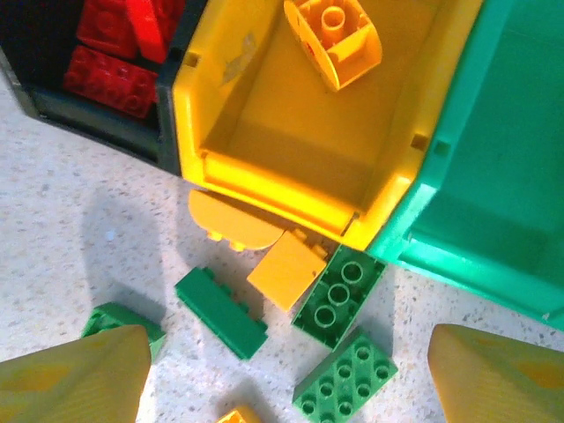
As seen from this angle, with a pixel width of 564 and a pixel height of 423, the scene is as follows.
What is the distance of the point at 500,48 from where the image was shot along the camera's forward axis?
0.222 meters

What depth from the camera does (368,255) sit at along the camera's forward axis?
0.213m

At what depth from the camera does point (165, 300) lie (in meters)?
0.247

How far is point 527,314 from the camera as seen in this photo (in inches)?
7.57

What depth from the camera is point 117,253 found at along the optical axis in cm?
25.2

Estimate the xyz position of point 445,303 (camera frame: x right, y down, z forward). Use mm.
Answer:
(107, 59, 227)

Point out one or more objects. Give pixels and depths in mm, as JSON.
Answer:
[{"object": "green bin", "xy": [493, 176], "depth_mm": 222}, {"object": "yellow bin", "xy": [264, 189], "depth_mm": 201}, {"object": "black bin", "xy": [97, 119], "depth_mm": 211}, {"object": "rounded yellow brick", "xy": [335, 44], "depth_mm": 193}]

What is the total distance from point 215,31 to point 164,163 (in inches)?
3.27

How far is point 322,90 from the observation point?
0.769 ft

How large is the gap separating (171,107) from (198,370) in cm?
17.9

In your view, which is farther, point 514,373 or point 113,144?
point 113,144

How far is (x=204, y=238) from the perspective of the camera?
24.6 cm

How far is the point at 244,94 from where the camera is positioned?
23.0cm

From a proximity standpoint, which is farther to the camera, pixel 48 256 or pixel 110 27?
pixel 48 256

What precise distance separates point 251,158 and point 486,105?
0.158m

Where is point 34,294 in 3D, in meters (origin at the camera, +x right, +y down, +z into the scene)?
(-0.188, 0.060, 0.258)

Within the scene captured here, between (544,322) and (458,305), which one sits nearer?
(544,322)

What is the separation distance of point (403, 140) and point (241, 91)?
11.2 centimetres
